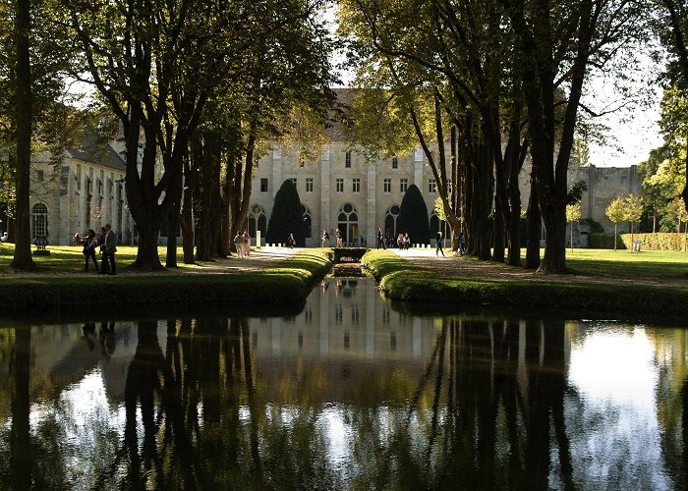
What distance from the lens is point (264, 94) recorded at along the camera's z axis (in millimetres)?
19500

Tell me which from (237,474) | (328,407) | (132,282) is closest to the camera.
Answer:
(237,474)

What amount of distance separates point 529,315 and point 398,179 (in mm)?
55247

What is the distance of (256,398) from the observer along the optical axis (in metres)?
7.70

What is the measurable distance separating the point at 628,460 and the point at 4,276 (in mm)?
16429

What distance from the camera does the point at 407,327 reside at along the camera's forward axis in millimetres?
13461

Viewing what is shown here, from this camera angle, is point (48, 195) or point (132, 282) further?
point (48, 195)

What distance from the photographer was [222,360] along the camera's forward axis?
9820 mm

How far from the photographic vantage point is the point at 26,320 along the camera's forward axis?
13.8 m

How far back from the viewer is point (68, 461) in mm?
5645

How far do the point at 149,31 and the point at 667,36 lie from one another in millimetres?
13475

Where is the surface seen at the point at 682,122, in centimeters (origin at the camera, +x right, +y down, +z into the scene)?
(1103, -402, 2619)

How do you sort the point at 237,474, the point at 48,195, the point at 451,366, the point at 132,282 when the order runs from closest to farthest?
the point at 237,474
the point at 451,366
the point at 132,282
the point at 48,195

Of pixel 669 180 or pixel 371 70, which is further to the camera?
pixel 669 180

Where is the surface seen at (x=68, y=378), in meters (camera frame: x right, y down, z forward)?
(-2.97, 1.43, 8.65)

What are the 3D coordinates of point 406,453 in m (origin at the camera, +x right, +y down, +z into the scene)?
(0.46, 1.53, 5.91)

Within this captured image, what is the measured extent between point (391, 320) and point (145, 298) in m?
5.47

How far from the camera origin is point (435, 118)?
3506 centimetres

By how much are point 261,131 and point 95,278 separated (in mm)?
8887

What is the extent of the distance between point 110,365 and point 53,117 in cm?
1719

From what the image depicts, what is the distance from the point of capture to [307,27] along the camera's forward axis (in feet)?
64.3

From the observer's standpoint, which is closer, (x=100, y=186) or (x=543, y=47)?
(x=543, y=47)

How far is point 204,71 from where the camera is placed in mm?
19547
